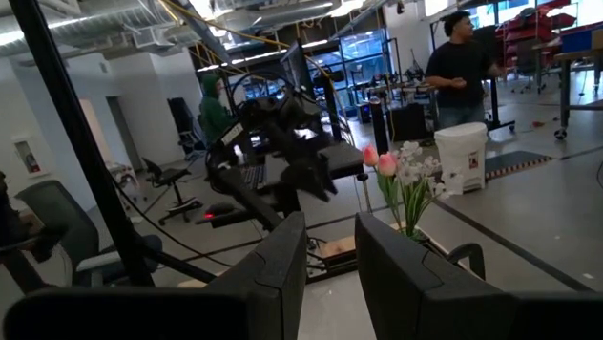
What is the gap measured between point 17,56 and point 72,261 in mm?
4385

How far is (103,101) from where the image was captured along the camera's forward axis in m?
5.315

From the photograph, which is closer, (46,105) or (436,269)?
(436,269)

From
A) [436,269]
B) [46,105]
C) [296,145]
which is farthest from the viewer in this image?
[46,105]

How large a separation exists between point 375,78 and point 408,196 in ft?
17.525

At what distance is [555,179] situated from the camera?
288.4 centimetres

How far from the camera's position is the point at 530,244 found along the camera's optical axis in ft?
6.832

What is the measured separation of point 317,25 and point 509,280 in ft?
17.111

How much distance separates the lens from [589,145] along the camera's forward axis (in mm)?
3420

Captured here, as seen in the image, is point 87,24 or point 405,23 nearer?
point 87,24

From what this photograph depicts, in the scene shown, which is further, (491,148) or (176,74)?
(176,74)

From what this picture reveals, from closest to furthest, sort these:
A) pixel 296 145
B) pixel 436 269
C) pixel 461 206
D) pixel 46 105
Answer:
1. pixel 436 269
2. pixel 296 145
3. pixel 461 206
4. pixel 46 105

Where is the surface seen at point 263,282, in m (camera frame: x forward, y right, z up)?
(0.060, -0.007, -0.022)

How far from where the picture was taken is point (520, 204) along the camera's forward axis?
8.487 ft

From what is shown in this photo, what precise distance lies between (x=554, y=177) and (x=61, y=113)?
3.715 m

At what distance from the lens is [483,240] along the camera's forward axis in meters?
2.247

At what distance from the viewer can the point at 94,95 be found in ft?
17.225

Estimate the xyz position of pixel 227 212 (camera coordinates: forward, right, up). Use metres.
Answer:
(1.280, -0.304, -0.175)

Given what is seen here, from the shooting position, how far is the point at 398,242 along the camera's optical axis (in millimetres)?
80

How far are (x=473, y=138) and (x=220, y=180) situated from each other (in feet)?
8.952

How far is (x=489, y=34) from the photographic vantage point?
4273mm

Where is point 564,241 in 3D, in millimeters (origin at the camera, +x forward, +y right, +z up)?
(2039, 1752, -474)

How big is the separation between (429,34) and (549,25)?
1.702 meters
